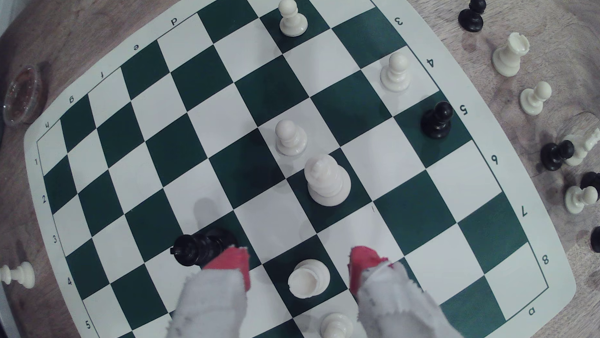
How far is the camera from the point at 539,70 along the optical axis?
224 millimetres

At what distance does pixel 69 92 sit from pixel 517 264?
358 millimetres

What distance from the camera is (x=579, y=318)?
187 mm

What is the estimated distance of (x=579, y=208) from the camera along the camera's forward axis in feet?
0.648

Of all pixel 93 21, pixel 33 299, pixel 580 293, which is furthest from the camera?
pixel 93 21

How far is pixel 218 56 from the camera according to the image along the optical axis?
258 mm

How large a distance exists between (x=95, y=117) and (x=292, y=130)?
0.165m

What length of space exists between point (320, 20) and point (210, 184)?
0.130 m

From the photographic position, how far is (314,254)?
0.734ft

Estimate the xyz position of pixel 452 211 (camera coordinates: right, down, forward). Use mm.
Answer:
(88, 24, 216)

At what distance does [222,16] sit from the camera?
26.6 cm

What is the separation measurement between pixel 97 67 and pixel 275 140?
17.1cm

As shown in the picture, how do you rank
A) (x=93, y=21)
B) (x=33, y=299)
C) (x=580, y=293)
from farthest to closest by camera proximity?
(x=93, y=21)
(x=33, y=299)
(x=580, y=293)

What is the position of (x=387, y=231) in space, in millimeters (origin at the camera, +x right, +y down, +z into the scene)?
(49, 35, 220)

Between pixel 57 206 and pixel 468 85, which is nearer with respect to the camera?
pixel 468 85

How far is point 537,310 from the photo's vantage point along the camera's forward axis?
19.5cm

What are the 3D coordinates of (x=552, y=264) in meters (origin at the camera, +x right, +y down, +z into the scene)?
(0.159, 0.060, 0.199)

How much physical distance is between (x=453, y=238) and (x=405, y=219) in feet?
0.103

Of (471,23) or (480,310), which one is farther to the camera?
(471,23)

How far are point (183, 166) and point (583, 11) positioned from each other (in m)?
0.345

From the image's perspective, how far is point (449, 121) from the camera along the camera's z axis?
0.212 m

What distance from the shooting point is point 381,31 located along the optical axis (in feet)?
0.803
